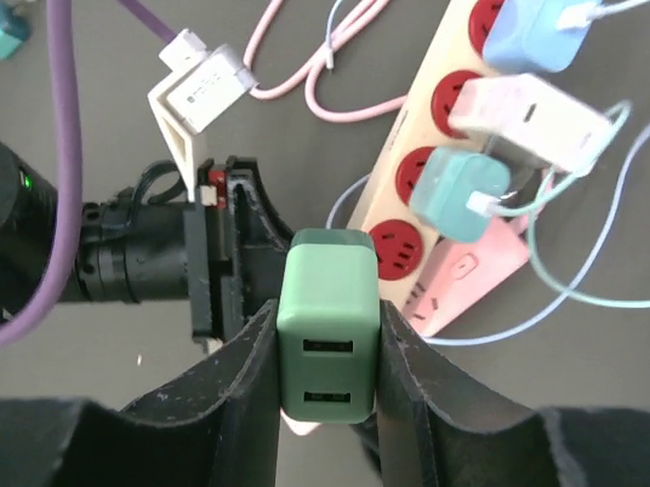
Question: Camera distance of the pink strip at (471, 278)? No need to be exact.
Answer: 299 millimetres

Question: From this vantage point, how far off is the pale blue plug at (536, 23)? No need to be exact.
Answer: 205 millimetres

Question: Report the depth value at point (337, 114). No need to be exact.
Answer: 369 millimetres

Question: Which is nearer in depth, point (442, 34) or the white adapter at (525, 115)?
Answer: The white adapter at (525, 115)

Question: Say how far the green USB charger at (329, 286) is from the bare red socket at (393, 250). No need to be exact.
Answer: 156 millimetres

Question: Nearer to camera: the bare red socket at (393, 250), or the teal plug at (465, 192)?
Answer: The teal plug

